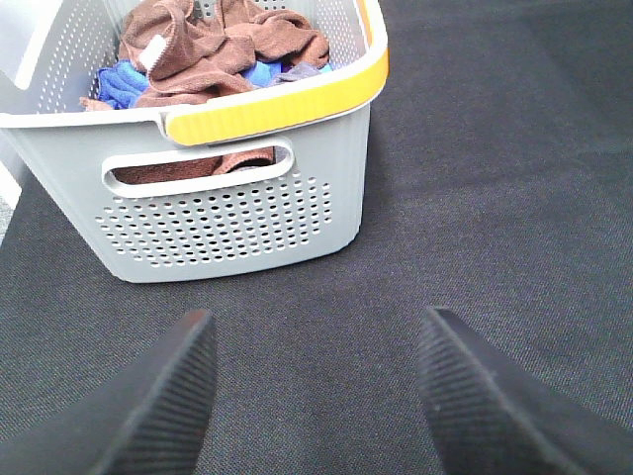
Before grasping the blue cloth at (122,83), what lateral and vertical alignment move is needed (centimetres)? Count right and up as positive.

[-18.2, 2.3]

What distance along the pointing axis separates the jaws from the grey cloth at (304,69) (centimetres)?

43.7

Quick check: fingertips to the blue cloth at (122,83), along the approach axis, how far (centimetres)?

39.7

